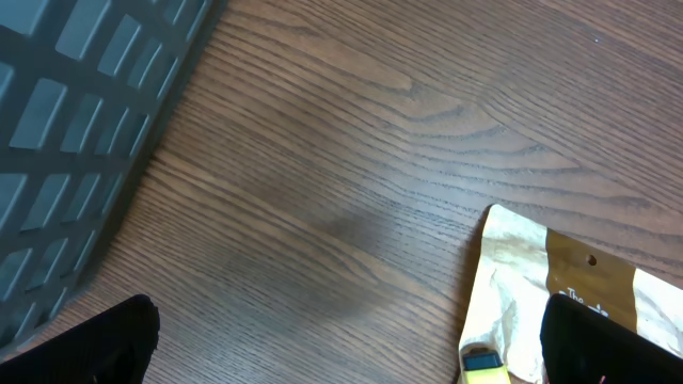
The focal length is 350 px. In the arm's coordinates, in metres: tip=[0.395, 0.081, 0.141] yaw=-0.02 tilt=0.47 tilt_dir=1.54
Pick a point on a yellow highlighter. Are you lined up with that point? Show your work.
Yellow highlighter: pixel (492, 368)
Going straight down, the gripper lands at: (340, 244)
Gap right in the image ≈ 0.093 m
Gap up in the image ≈ -0.069 m
Image right, in the arm's axes = (cos(yaw), sin(yaw)) = (cos(-0.02), sin(-0.02)) = (1.000, -0.020)
Image up, in the arm's axes = (-sin(yaw), cos(yaw)) = (0.020, 1.000)
Move = gap right · image right + gap up · image up = 0.093 · (1.000, -0.020) + (-0.069) · (0.020, 1.000) = (0.092, -0.071) m
Goal = tip + move = (0.395, 0.081) + (0.092, -0.071) = (0.487, 0.010) m
Distance to move = √(0.092² + (-0.071)²) = 0.116 m
Lined up (within 0.02 m)? 0.116 ≥ 0.02, so no
